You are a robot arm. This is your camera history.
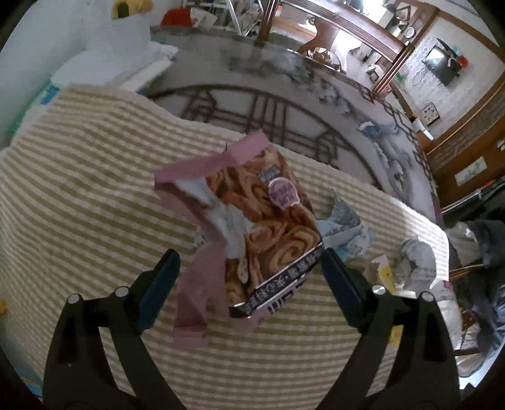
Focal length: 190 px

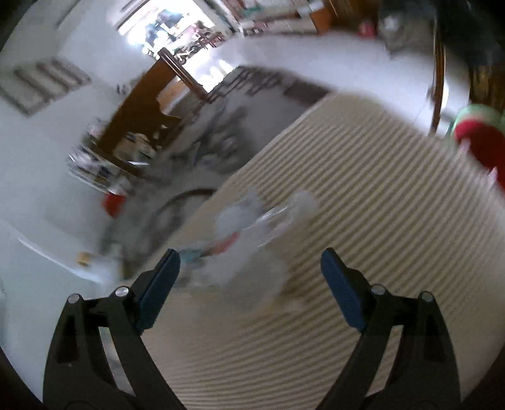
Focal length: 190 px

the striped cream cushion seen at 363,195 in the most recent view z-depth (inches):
7.5
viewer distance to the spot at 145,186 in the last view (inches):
20.0
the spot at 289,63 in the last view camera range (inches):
65.3
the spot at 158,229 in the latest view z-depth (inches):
15.2
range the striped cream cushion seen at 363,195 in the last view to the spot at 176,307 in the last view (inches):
12.8
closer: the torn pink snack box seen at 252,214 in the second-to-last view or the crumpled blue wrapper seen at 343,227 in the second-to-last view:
torn pink snack box
